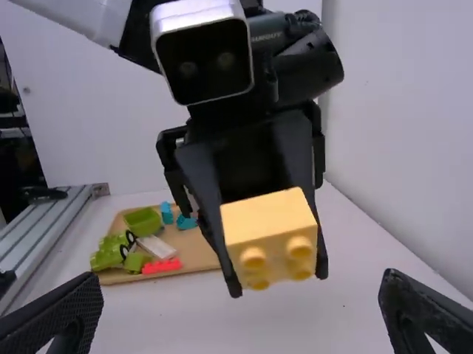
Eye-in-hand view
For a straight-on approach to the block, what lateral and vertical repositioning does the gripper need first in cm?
right by 1.2 centimetres and up by 1.2 centimetres
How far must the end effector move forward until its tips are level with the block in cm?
around 1.3 centimetres
